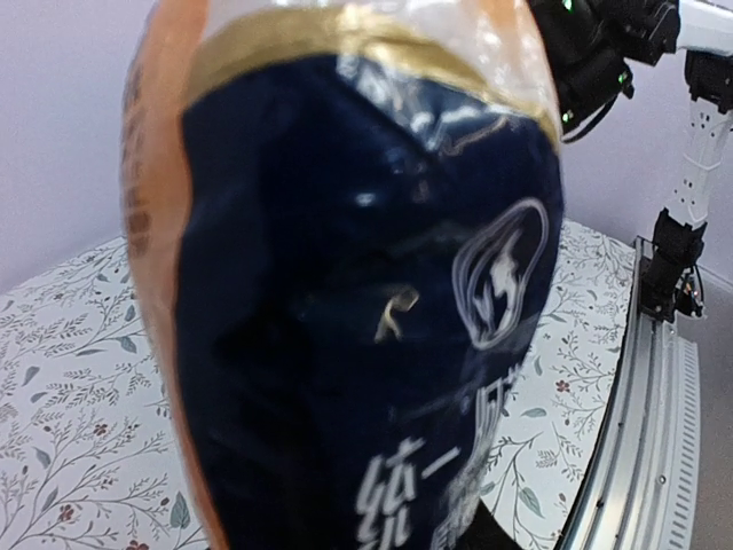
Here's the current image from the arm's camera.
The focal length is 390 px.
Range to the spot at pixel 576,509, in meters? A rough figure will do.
about 0.26 meters
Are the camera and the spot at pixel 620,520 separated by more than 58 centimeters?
no
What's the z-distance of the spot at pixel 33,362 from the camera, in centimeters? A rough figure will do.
about 33 centimeters
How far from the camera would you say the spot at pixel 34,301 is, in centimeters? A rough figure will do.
about 41 centimeters
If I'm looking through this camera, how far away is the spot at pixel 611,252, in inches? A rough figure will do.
about 25 inches
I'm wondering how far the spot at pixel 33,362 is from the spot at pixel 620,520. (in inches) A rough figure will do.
about 25 inches
